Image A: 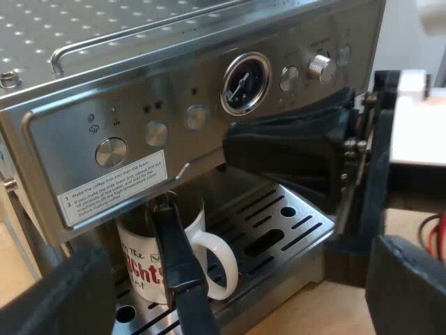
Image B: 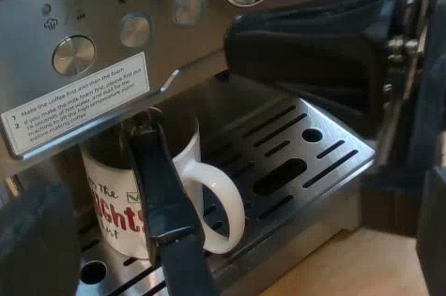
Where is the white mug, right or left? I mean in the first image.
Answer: Left
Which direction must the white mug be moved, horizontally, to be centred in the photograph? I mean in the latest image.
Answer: Right
